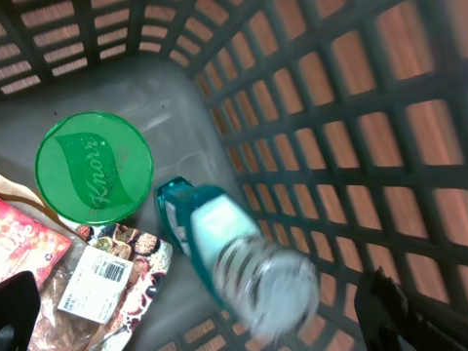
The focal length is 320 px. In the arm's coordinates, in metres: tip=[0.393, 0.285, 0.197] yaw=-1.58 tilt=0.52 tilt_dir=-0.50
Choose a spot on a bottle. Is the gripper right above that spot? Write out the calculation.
Bottle: at (257, 274)
Where the gripper would land: (141, 214)
Error right in the image ≈ 0.026 m
Error up in the image ≈ -0.001 m
Image right, in the arm's axes = (cos(yaw), sin(yaw)) = (cos(-1.58), sin(-1.58)) = (-0.009, -1.000)
Image up, in the arm's axes = (-sin(yaw), cos(yaw)) = (1.000, -0.009)
Move = error right × image right + error up × image up = 0.026 × (-0.009, -1.000) + (-0.001) × (1.000, -0.009) = (-0.001, -0.026) m
Goal = tip + move = (0.393, 0.285) + (-0.001, -0.026) = (0.392, 0.259) m
Length of the move = √((-0.001)² + (-0.026)²) = 0.026 m
Lined up (within 0.02 m)? 0.026 ≥ 0.02, so no
